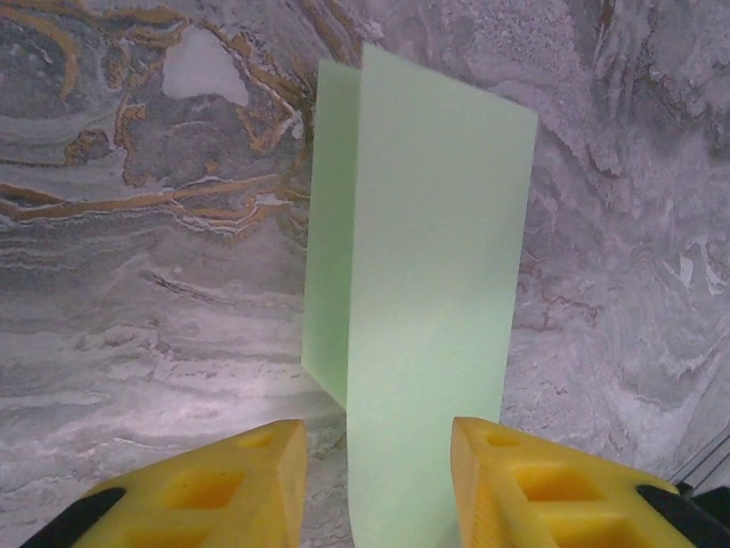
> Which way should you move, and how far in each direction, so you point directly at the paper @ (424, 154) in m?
0.014 m to the right and 0.047 m up.
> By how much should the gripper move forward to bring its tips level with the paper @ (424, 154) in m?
0.066 m.
